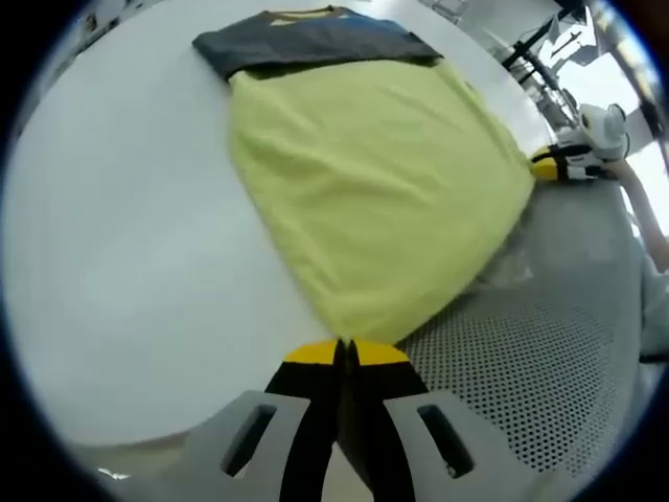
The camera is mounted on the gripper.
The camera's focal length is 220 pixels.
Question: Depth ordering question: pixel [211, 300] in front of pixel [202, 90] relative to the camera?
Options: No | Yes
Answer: Yes

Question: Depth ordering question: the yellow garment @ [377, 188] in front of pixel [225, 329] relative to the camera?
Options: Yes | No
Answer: No

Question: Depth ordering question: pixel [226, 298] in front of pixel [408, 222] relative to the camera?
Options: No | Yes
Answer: Yes

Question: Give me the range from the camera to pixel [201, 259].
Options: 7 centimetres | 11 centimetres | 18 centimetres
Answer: 11 centimetres

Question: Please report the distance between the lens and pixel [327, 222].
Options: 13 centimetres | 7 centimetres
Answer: 13 centimetres

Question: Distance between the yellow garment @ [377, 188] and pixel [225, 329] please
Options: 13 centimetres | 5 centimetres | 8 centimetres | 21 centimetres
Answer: 13 centimetres

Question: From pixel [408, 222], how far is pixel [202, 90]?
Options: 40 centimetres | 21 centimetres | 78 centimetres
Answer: 21 centimetres

